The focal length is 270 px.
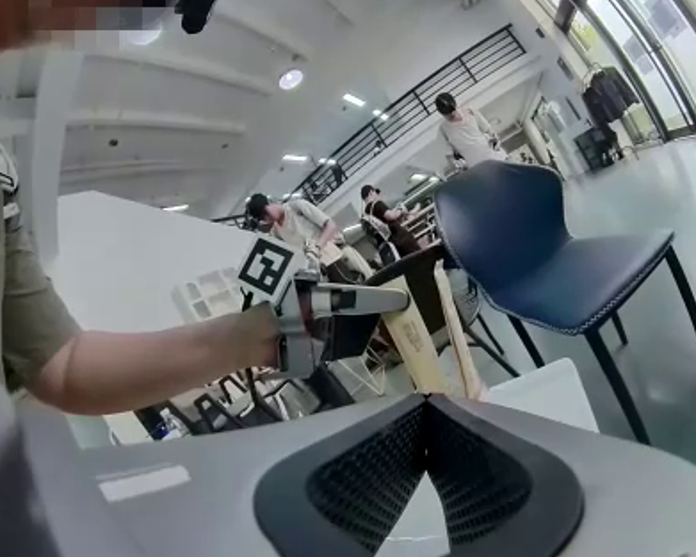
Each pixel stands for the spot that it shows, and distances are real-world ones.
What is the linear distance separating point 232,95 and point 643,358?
23.988ft

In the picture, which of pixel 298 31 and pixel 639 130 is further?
pixel 298 31

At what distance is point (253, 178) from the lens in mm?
6688

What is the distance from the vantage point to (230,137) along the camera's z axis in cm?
613.5

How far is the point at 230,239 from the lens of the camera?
4.631 metres

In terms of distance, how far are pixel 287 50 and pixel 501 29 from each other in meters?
4.518

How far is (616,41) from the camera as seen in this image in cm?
152.8

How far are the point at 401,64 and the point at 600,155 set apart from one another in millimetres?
4411

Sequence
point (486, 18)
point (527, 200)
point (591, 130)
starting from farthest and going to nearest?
point (486, 18) → point (591, 130) → point (527, 200)

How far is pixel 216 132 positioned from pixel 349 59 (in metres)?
3.489

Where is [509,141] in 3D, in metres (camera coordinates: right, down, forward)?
(3.381, -3.064, 4.697)

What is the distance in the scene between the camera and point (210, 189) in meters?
6.980

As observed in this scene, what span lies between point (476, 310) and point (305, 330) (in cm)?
74.3

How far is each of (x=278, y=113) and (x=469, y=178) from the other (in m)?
6.353

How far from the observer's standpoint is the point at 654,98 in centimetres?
149.2

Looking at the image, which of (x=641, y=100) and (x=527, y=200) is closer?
(x=527, y=200)

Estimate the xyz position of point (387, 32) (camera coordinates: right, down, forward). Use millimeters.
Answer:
(452, -5115, 4400)

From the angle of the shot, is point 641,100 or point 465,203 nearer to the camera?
point 465,203

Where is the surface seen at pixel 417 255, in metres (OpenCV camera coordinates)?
(0.191, -0.065, 0.731)

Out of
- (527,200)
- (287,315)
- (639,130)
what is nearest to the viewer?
(287,315)

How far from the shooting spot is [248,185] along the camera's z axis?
680.6cm

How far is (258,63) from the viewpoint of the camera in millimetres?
4838

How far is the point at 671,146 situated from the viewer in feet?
4.780
